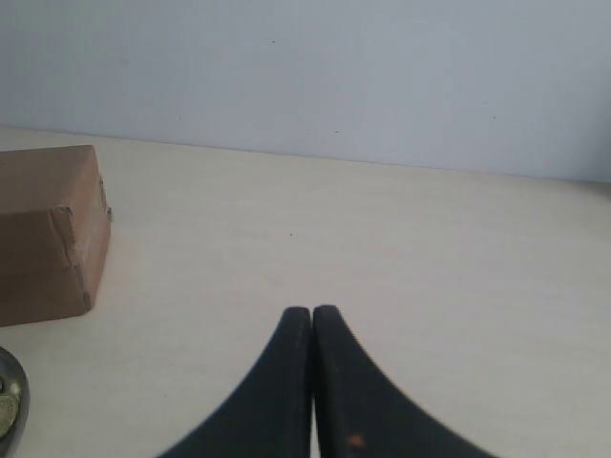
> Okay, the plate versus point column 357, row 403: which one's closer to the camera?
Point column 357, row 403
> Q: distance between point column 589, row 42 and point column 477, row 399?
43.3 cm
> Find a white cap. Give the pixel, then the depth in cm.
Not found
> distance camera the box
35.5 cm
